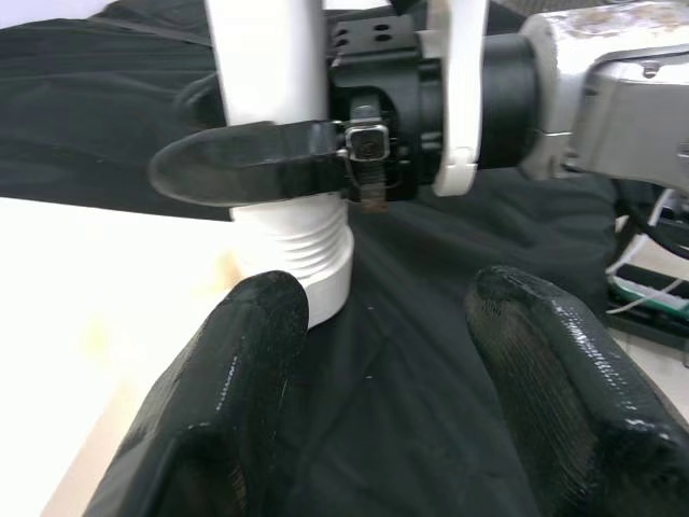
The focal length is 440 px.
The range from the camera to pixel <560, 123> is 14.6 centimeters.
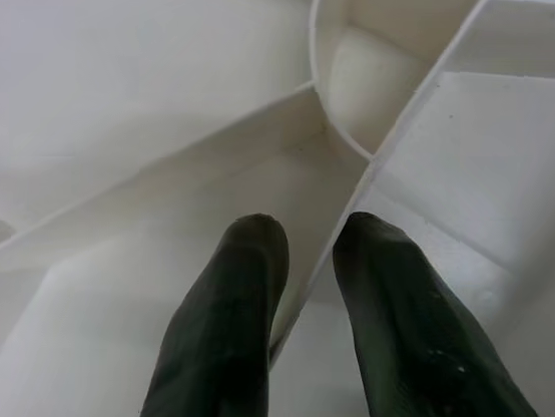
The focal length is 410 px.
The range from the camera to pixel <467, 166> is 12.0 centimeters.
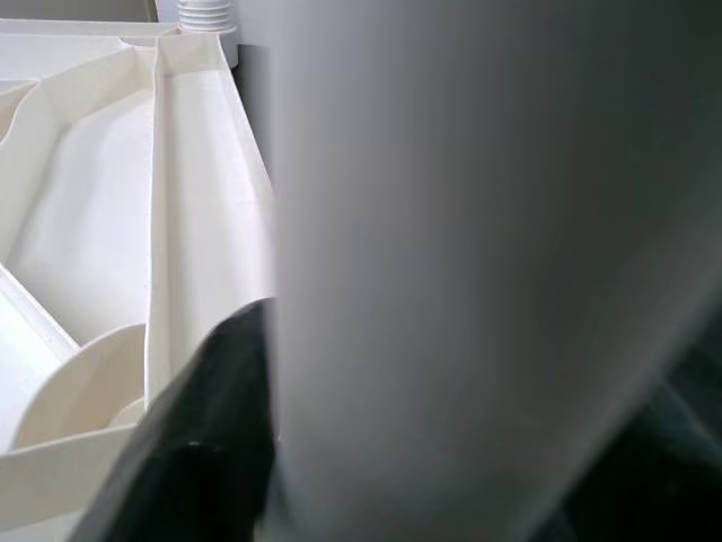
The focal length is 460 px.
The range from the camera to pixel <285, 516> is 6.0 centimeters.
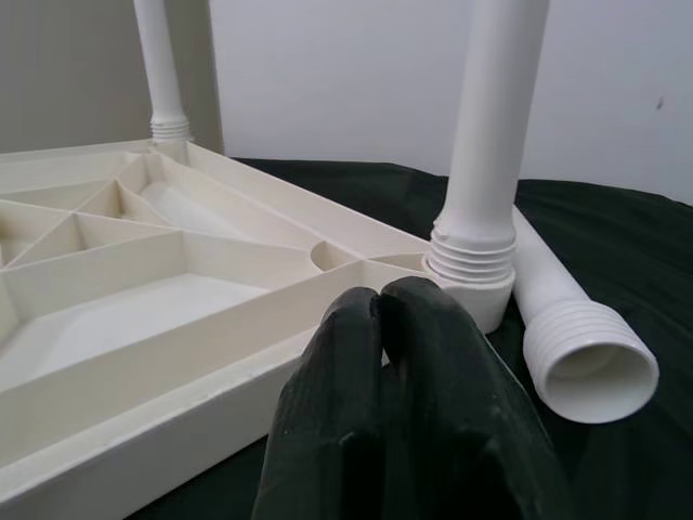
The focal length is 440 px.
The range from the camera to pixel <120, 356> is 14.4 centimeters.
